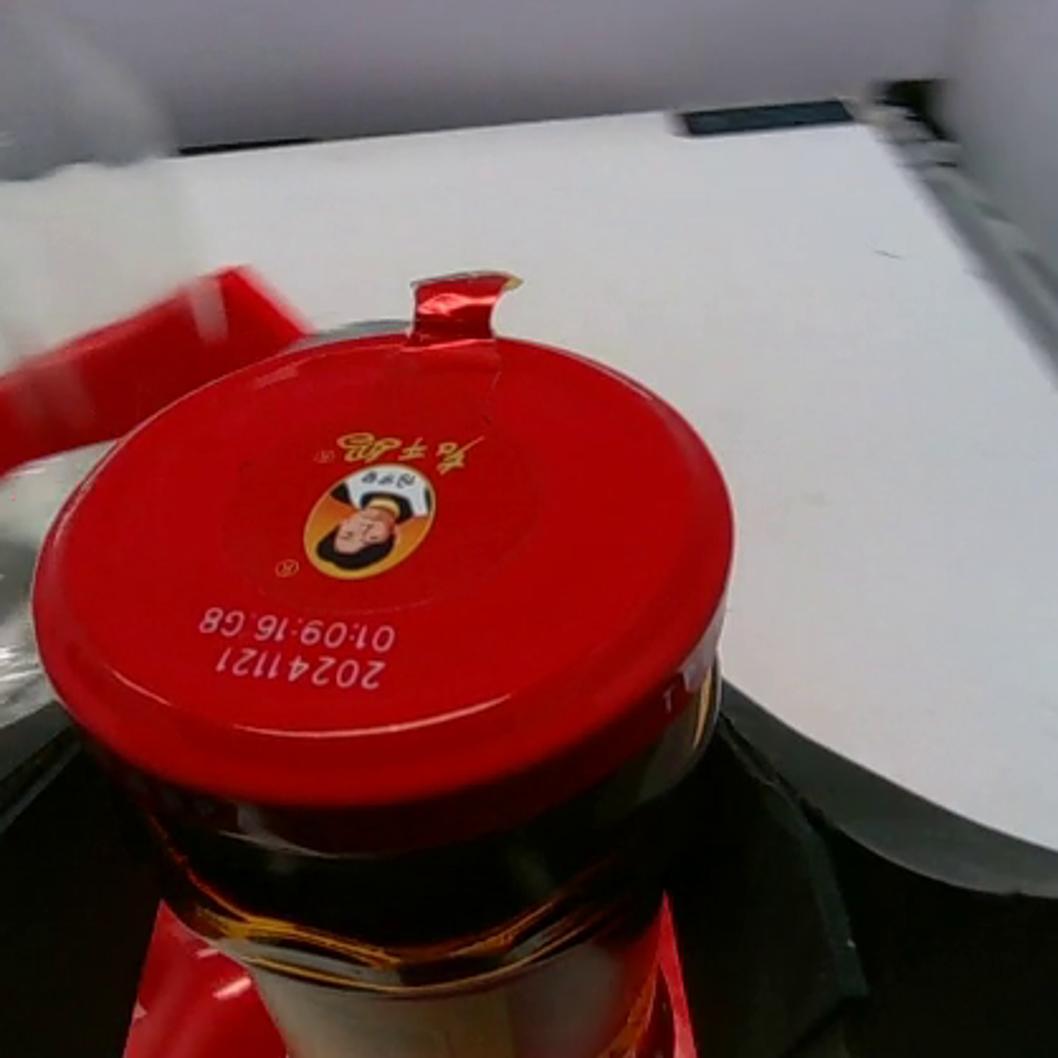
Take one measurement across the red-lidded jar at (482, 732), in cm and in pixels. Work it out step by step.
Physical span ≈ 5.5 cm
Edge pixels: (172, 903), (723, 601)
Apparent span = √((723 - 172)² + (903 - 601)²) = 628 px
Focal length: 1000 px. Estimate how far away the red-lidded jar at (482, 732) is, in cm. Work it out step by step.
Depth = focal length · physical span / apparent span = 1000 · 5.5 / 628 = 8.8 cm
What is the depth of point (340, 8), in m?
0.586
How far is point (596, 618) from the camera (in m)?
0.077
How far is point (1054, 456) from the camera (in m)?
0.402
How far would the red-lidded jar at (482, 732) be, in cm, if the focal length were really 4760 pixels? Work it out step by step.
Depth = focal length · physical span / apparent span = 4760 · 5.5 / 628 = 41.7 cm
